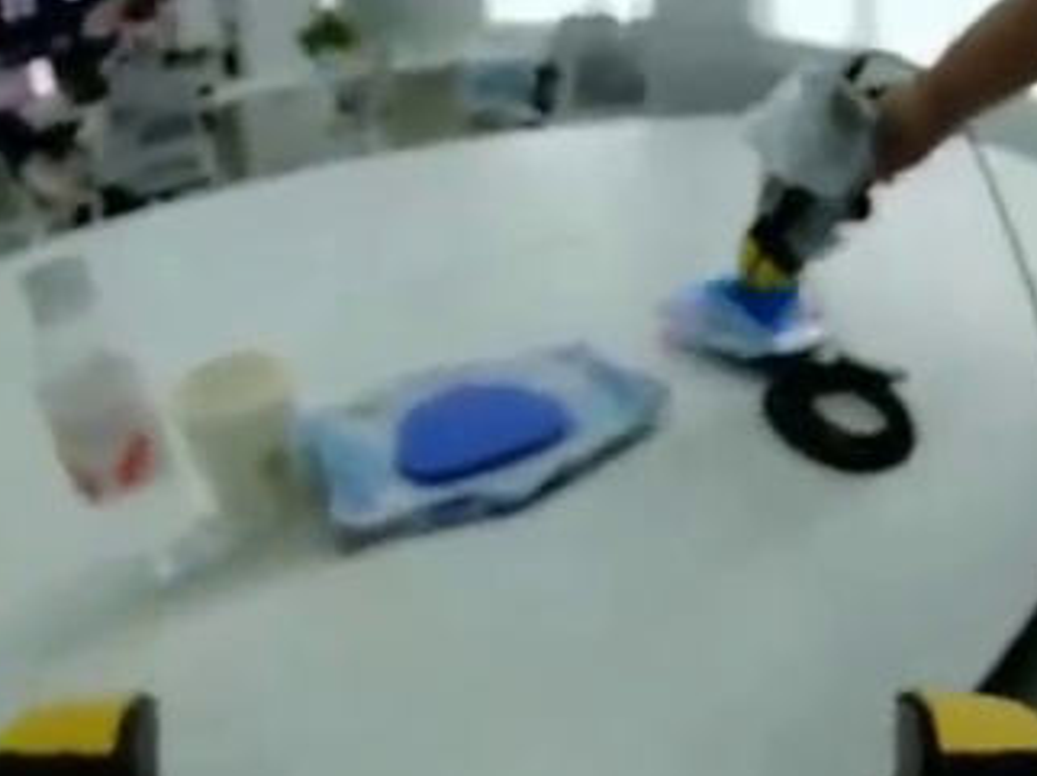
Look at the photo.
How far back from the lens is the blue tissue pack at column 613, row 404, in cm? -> 43.3 centimetres.
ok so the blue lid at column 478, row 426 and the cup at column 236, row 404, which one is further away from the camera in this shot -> The blue lid.
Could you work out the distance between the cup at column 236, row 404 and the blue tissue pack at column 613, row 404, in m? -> 0.230 metres.
